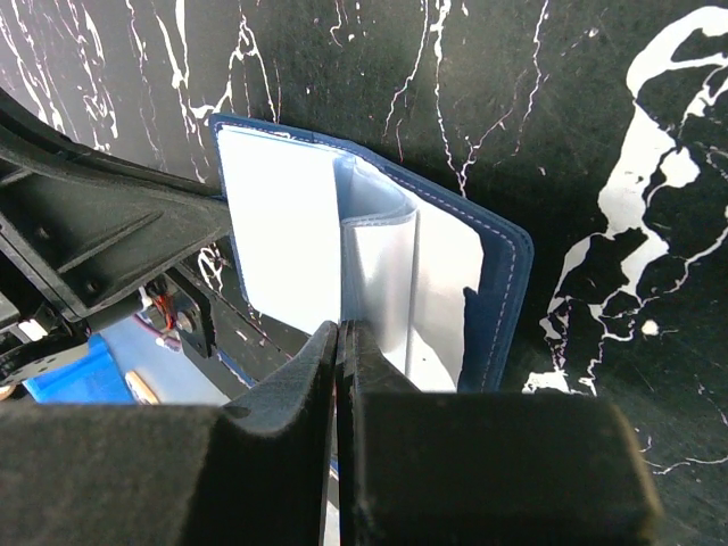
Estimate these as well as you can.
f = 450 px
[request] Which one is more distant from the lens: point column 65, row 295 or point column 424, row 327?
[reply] Point column 65, row 295
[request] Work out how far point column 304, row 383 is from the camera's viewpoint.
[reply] 8.8 cm
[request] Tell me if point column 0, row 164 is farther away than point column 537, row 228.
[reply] Yes
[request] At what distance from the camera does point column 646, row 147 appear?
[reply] 10.1 cm
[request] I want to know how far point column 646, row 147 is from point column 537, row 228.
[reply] 3.5 cm
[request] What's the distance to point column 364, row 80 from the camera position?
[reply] 14.6 cm
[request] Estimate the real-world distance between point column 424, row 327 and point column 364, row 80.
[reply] 8.6 cm
